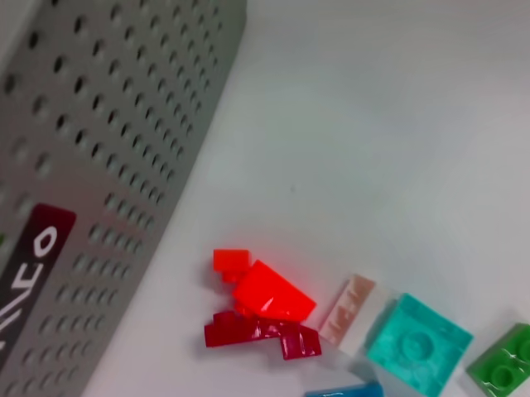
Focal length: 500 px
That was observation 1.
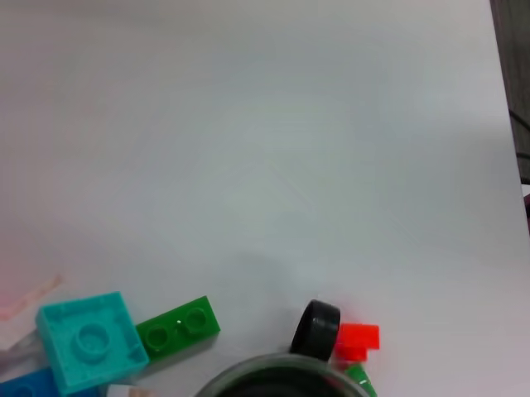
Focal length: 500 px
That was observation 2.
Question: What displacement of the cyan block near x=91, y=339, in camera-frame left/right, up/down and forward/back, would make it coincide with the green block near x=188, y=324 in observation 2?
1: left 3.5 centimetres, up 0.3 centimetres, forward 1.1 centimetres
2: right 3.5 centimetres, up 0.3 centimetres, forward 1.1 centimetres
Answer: 2

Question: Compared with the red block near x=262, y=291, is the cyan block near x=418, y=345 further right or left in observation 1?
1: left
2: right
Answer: 2

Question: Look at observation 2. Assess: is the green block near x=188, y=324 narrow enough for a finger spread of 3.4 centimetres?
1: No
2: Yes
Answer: 2

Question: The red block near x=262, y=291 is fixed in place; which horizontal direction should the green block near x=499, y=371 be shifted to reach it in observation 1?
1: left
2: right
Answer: 1

